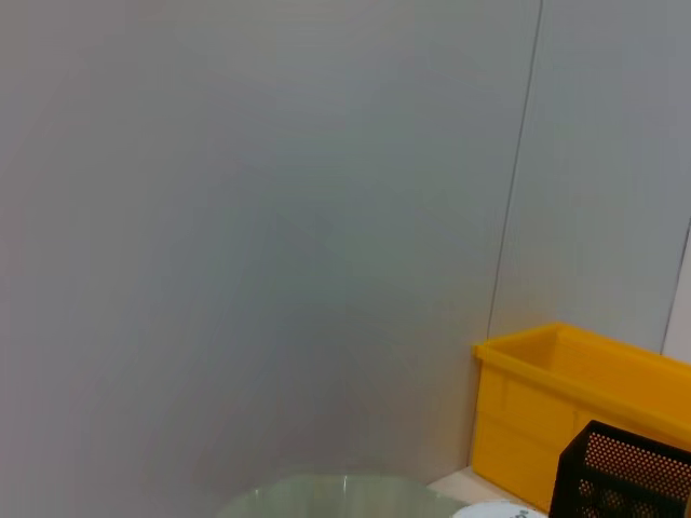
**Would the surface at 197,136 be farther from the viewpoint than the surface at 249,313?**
no

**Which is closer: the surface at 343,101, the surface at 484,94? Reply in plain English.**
the surface at 343,101

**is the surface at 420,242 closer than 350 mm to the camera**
no

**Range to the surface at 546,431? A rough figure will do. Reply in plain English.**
518 mm from the camera.

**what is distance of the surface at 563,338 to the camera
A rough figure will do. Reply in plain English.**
Roughly 629 mm from the viewpoint.

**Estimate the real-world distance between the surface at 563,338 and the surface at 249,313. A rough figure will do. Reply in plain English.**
Straight line: 362 mm.

